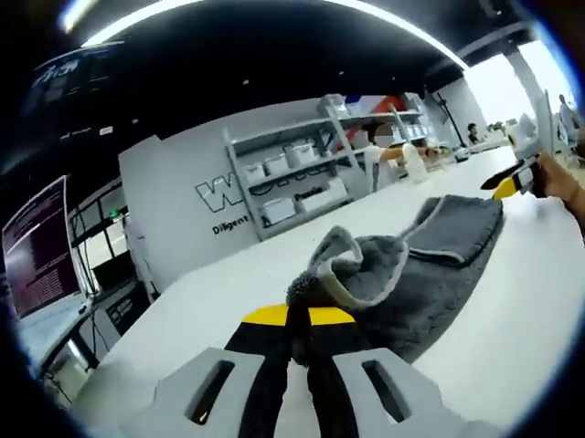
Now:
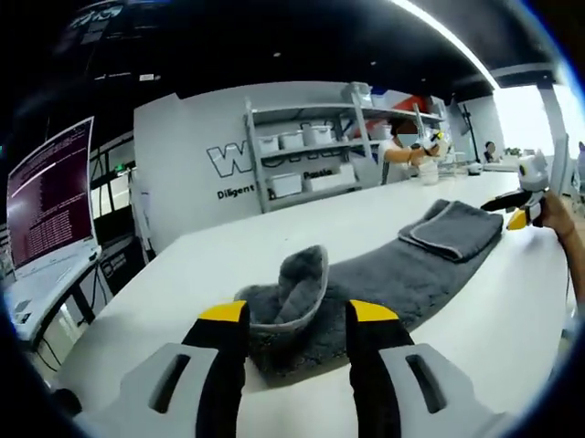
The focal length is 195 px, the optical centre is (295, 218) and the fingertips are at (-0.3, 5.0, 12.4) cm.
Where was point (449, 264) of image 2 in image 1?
[450, 271]
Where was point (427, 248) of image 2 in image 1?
[423, 258]
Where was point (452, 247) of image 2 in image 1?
[450, 251]
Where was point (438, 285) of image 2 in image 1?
[440, 301]
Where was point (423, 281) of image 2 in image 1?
[422, 300]
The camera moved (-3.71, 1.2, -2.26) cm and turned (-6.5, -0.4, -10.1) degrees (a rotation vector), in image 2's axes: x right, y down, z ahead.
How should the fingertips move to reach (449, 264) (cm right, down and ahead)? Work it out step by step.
Same point in image 1: (450, 271)
Lens distortion: too large to triangulate
Depth by eye ≈ 19.6 cm
Right of the camera ≈ 20.7 cm
Down from the camera ≈ 6.2 cm
From the fingertips = (right, down, depth) - fingertips = (20.7, 6.2, 19.6) - (-0.3, 5.0, 12.4) = (21.0, 1.2, 7.2) cm
If I closed now, would that point be between the fingertips? no
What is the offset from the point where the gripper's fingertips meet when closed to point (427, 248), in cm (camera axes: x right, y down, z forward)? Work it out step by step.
Same point in image 1: (423, 258)
Lens distortion: too large to triangulate
Depth by eye ≈ 25.1 cm
Right of the camera ≈ 20.6 cm
Down from the camera ≈ 4.8 cm
From the fingertips = (right, down, depth) - fingertips = (20.6, 4.8, 25.1) - (-0.3, 5.0, 12.4) = (20.9, -0.2, 12.7) cm
If I closed now, would that point be between the fingertips? no
